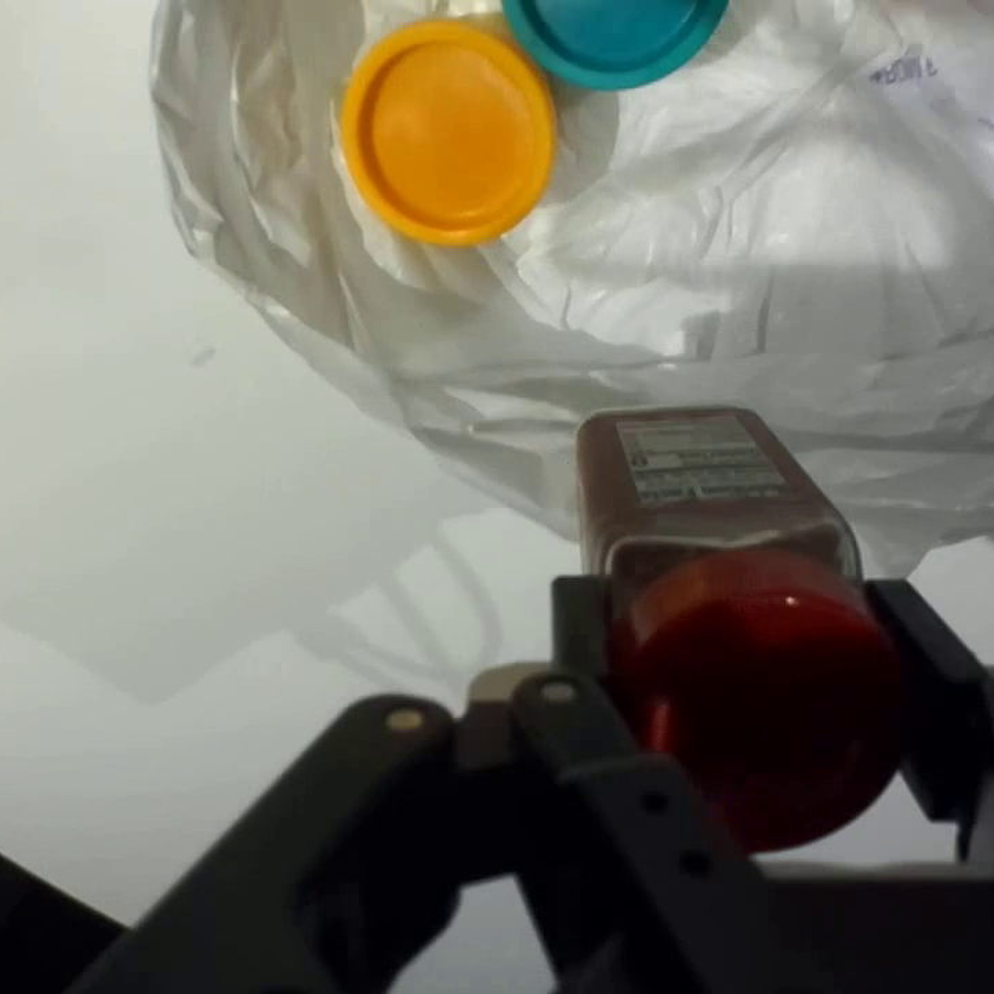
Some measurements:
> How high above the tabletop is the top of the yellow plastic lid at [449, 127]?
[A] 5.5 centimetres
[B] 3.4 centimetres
[A]
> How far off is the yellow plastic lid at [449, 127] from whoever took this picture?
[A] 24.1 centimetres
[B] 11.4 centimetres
[A]
